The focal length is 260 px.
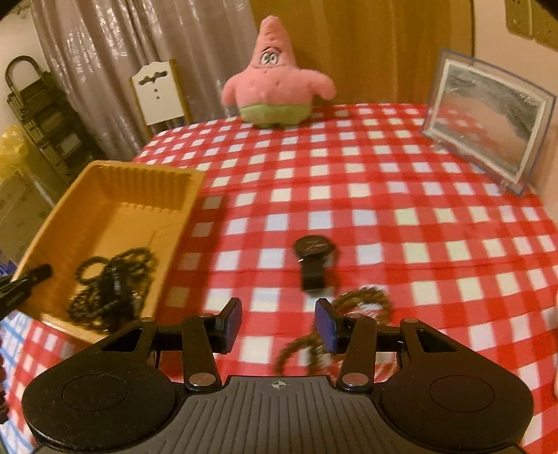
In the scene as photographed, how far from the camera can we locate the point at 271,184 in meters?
0.389

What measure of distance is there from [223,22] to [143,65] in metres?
0.561

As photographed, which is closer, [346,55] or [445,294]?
[445,294]

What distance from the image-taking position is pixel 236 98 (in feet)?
1.623

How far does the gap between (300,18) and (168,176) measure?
43.2cm

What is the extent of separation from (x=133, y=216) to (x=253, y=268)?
0.235m

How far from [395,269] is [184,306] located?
23.4 centimetres

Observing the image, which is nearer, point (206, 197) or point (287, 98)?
point (206, 197)

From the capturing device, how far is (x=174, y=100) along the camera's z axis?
4.256ft

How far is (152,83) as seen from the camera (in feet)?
4.027

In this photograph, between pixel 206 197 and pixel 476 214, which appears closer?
pixel 476 214

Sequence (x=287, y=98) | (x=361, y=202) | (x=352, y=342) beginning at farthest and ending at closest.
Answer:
(x=287, y=98) → (x=361, y=202) → (x=352, y=342)

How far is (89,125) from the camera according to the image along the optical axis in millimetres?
1570

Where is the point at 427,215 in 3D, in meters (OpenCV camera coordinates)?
(0.185, -0.031, 0.288)

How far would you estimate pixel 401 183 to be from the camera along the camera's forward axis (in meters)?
0.335

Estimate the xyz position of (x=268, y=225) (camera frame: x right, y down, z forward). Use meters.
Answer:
(-0.013, -0.020, 0.333)

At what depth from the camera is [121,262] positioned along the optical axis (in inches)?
11.05

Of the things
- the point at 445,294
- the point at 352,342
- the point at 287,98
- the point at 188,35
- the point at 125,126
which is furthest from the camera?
the point at 125,126

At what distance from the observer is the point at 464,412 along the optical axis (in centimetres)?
3.7

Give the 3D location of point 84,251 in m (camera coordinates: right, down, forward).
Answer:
(-0.289, 0.016, 0.310)

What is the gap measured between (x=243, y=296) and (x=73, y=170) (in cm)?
217.0

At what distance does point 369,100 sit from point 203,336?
0.628 metres

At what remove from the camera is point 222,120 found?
2.010 ft
